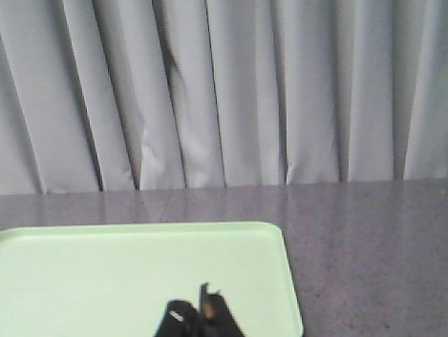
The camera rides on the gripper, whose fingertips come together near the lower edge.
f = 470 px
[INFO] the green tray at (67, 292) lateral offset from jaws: 5 inches to the left
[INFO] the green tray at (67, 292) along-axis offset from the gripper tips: 13 inches
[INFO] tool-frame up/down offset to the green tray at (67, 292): 7 inches down
